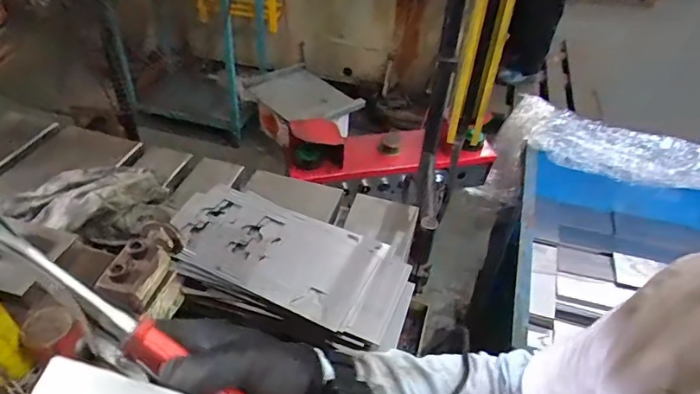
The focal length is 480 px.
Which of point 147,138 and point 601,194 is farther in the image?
point 147,138

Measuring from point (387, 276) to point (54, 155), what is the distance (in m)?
0.724

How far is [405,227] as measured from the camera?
0.762m

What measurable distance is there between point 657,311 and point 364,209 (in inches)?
21.65

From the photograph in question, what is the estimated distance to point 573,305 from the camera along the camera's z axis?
1420 millimetres

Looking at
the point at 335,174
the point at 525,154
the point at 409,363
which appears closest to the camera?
the point at 409,363

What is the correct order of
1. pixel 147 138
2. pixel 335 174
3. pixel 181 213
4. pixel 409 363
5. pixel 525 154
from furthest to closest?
pixel 147 138, pixel 525 154, pixel 335 174, pixel 181 213, pixel 409 363

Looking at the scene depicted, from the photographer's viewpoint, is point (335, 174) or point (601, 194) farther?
point (601, 194)

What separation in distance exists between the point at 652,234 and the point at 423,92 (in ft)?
4.839

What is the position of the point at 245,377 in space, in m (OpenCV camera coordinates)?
(-0.063, 0.108, 0.289)

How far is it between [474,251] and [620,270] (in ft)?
2.409

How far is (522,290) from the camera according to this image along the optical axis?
1149 mm

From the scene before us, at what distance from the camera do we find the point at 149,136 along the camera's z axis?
252.4 cm

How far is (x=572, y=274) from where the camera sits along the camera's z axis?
151.1 centimetres

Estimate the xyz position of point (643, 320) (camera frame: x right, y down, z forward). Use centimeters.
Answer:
(15.3, 6.4, 25.2)

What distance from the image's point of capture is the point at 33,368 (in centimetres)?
41.6

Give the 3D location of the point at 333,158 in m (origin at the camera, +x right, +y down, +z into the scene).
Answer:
(-0.043, -0.099, 1.241)

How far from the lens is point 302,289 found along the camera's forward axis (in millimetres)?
579

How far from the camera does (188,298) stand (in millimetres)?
592

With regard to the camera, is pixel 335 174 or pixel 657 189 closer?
pixel 335 174

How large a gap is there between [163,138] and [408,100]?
4.541ft

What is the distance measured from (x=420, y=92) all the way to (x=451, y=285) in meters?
1.222

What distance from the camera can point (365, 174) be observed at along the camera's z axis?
1268mm
